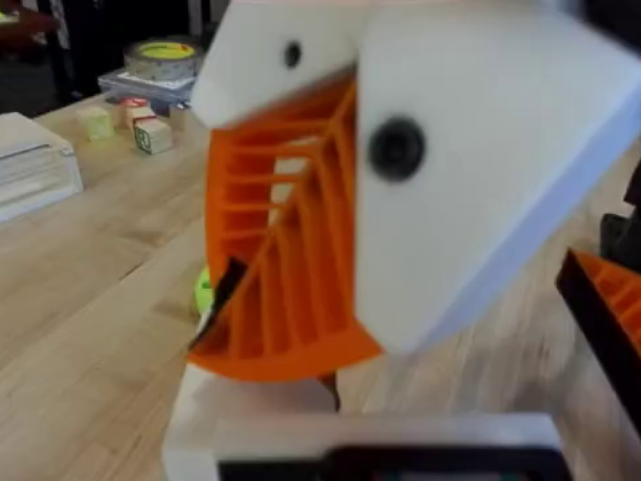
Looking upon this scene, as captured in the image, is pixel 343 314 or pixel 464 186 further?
pixel 343 314

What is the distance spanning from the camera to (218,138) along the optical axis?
0.477 feet

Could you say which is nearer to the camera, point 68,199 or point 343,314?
point 343,314

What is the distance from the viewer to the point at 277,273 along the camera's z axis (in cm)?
12.4

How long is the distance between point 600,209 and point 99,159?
23.34 inches

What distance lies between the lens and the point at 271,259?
124 mm

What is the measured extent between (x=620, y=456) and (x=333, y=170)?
32.2 centimetres

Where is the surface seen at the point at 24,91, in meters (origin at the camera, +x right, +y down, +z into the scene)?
(-1.654, -0.833, 2.776)

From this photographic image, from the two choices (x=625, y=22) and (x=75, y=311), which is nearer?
(x=625, y=22)

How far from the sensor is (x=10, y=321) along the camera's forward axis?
1.198 ft

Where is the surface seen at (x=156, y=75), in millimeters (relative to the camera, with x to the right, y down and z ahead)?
(-227, -229, 685)

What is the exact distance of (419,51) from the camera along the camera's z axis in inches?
3.60

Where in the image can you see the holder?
(225, 414)

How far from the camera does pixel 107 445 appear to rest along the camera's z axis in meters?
0.293

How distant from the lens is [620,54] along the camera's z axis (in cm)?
7.3

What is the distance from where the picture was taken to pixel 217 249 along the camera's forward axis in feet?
0.501

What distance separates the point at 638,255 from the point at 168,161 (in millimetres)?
493

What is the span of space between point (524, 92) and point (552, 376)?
34.2 centimetres
